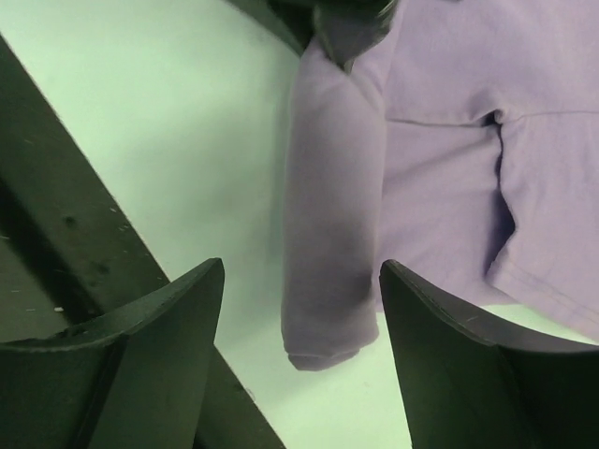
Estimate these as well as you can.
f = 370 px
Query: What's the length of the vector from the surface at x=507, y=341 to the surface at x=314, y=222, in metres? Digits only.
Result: 0.091
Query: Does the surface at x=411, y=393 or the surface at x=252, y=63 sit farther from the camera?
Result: surface at x=252, y=63
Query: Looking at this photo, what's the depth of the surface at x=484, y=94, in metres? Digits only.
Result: 0.224
